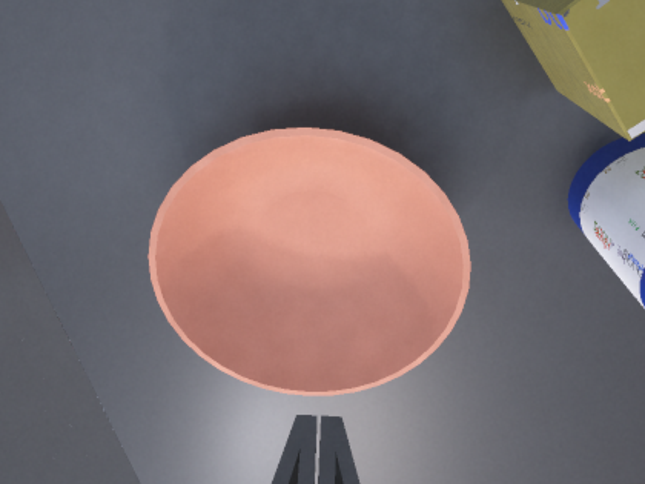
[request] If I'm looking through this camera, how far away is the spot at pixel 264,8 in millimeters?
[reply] 203
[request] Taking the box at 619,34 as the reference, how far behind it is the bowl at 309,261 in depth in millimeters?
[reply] 116
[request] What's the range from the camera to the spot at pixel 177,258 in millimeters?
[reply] 232
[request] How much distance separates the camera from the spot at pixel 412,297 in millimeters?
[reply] 249
